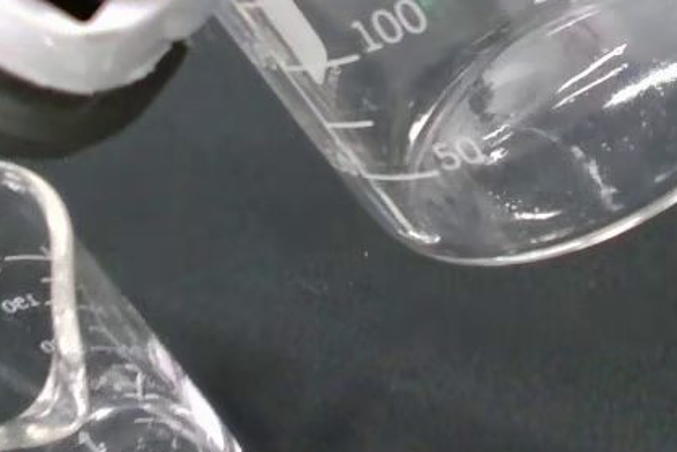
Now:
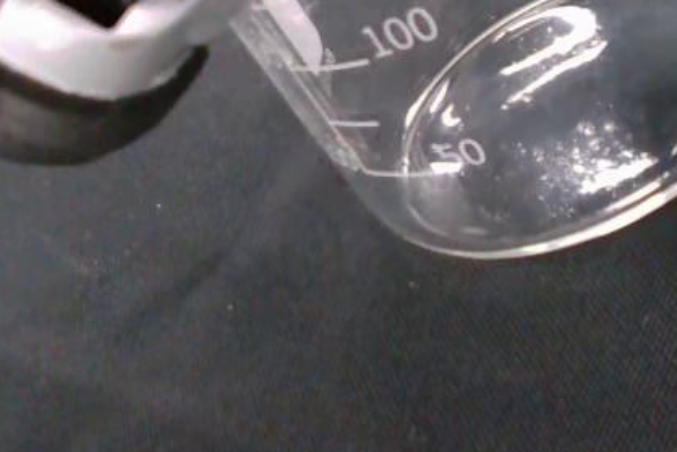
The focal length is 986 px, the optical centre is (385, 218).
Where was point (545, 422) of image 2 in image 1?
[674, 428]
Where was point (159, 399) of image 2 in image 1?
[413, 388]
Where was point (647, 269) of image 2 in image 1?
out of view
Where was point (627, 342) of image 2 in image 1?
out of view
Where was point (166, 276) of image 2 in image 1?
[390, 306]
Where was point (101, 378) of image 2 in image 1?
[361, 369]
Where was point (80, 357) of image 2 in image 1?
[337, 352]
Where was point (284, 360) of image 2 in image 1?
[499, 374]
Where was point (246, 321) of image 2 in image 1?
[464, 346]
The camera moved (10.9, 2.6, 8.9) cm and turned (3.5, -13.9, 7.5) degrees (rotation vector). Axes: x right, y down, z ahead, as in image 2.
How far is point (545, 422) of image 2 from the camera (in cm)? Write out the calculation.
In image 1: (674, 428)
Lens distortion: small
Without the rotation = (674, 428) rotated by (-3.5, 13.9, -7.5) degrees = (1000, 458)
Shift in x = 1000 − 545 = 455 px
Pixels from centre = 1000 − 385 = 615 px
Depth = (focal length × move right − pixels from centre × move ahead) ÷ shift = (986 × 10.9 − 615 × 8.9) ÷ 455 = (10747.4 − 5473.5) ÷ 455 = 5273.9 ÷ 455 = 11.6 cm
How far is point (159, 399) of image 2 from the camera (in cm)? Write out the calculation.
In image 1: (413, 388)
Lens distortion: small
Without the rotation = (413, 388) rotated by (-3.5, 13.9, -7.5) degrees = (688, 437)
Shift in x = 688 − 159 = 529 px
Pixels from centre = 688 − 385 = 303 px
Depth = (focal length × move right − pixels from centre × move ahead) ÷ shift = (986 × 10.9 − 303 × 8.9) ÷ 529 = (10747.4 − 2696.7) ÷ 529 = 8050.7 ÷ 529 = 15.2 cm
